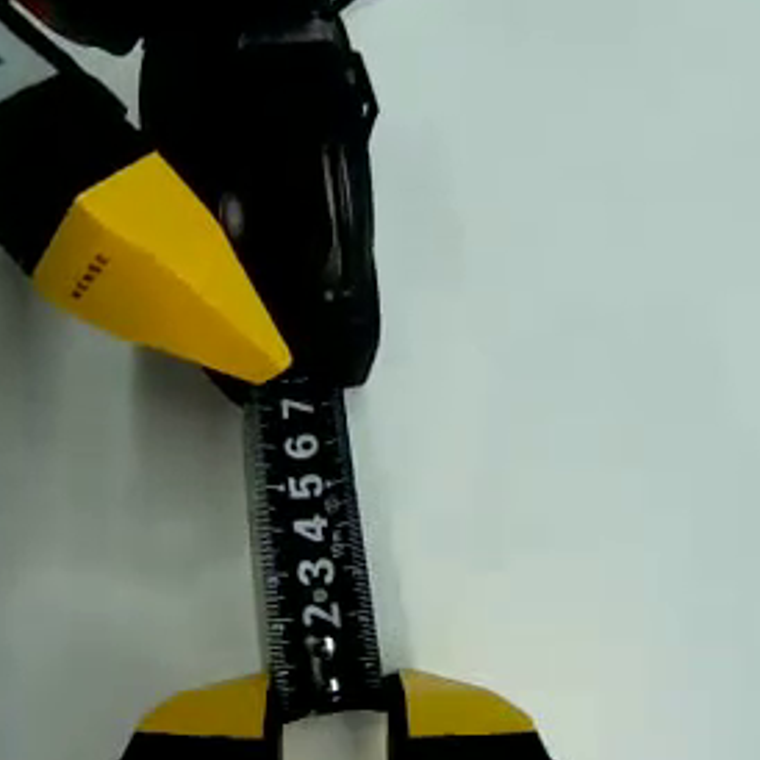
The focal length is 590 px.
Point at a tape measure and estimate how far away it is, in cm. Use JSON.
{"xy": [323, 655], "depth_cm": 11.6}
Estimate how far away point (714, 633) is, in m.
0.122
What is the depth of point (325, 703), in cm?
11.2
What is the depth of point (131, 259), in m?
0.093
